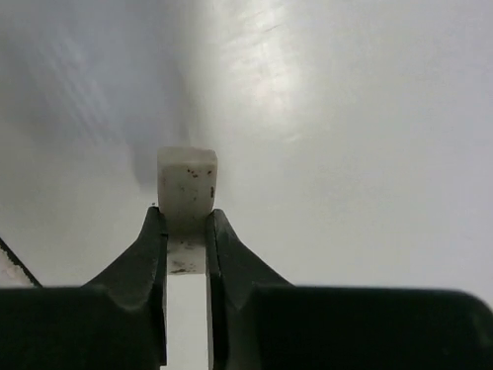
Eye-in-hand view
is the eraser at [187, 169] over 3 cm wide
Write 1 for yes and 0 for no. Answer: 0
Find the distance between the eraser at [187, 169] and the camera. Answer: 12.9 cm.
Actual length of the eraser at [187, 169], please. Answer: 4.8 cm.
